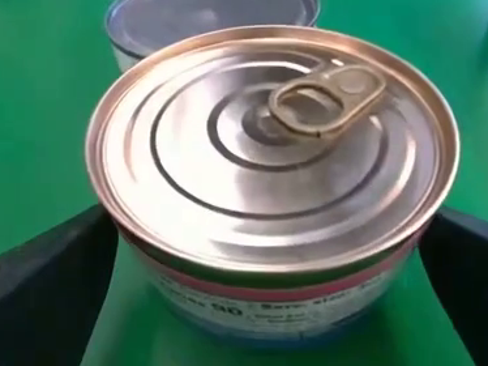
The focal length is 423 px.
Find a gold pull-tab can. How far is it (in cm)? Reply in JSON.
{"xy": [272, 160], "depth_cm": 8.9}
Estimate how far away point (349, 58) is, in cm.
11.0
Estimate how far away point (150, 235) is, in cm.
7.8
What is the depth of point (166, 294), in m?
0.096
